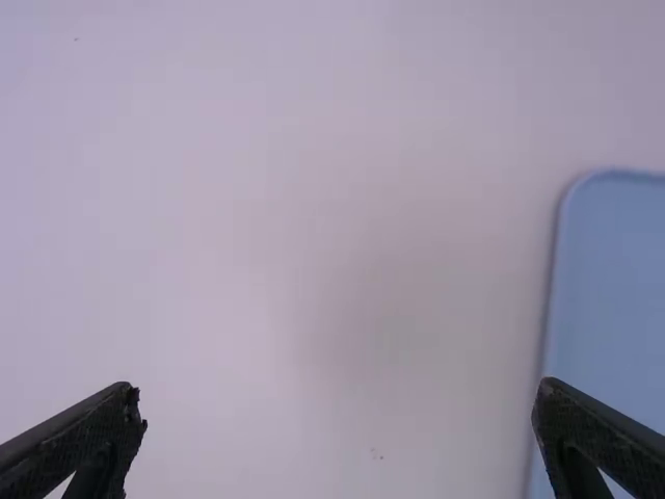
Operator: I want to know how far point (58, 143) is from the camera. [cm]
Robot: 28.7
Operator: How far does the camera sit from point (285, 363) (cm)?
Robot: 26.8
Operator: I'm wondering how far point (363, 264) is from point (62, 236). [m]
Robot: 0.209
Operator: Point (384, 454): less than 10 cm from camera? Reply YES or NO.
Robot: NO
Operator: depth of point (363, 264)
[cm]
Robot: 27.2
